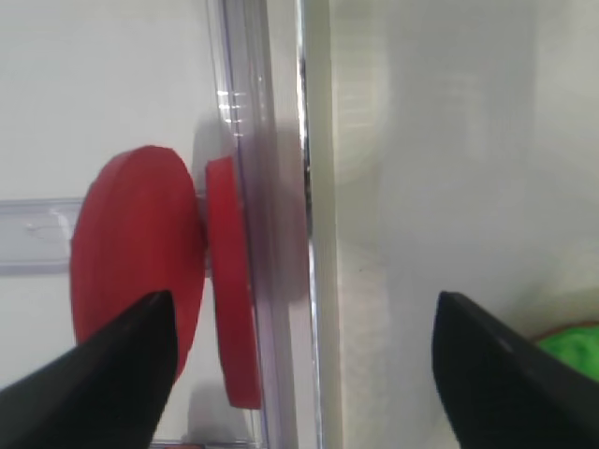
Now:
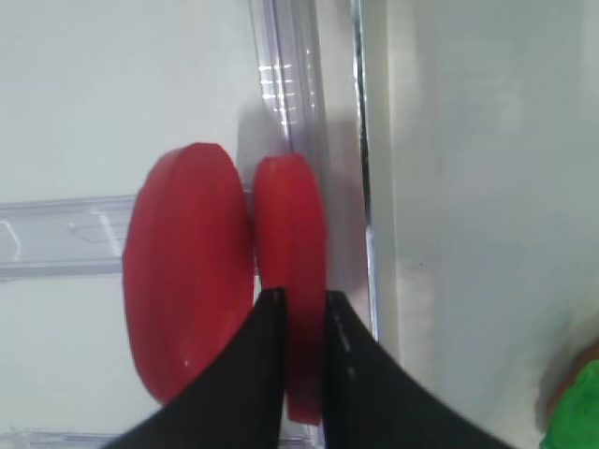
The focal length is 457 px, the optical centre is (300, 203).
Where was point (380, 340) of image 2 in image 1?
[321, 338]
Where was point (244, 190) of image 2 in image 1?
[197, 195]
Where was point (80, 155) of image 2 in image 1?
[42, 158]
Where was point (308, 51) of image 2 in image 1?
[258, 70]
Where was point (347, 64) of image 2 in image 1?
[293, 83]
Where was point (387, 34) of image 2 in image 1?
[327, 58]
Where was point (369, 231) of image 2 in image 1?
[310, 235]
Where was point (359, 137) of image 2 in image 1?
[302, 147]
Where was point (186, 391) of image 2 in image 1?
on the gripper
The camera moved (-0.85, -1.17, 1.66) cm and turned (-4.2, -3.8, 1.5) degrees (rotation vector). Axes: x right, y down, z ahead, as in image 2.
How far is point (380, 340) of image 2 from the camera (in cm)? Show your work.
Match in image 1: (321, 338)
Lens distortion: small
Corrected for the turn = (321, 338) rotated by (4.2, 3.8, -1.5) degrees = (354, 302)
Parallax in y = 302 - 340 = -38 px
Pixels from centre = 302 - 203 = 99 px
Depth = (focal length * move down - pixels from centre * move ahead) / parallax = (457 * (-1.17) - 99 * 1.66) / (-38) = (-534.69 - 164.34) / (-38) = -699.03 / (-38) = 18.4 cm
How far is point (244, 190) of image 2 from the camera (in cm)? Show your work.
Match in image 1: (197, 195)
Lens distortion: small
Corrected for the turn = (197, 195) rotated by (4.2, 3.8, -1.5) degrees = (228, 164)
Parallax in y = 164 - 190 = -26 px
Pixels from centre = 164 - 203 = -39 px
Depth = (focal length * move down - pixels from centre * move ahead) / parallax = (457 * (-1.17) - (-39) * 1.66) / (-26) = (-534.69 - (-64.74)) / (-26) = -469.95 / (-26) = 18.1 cm
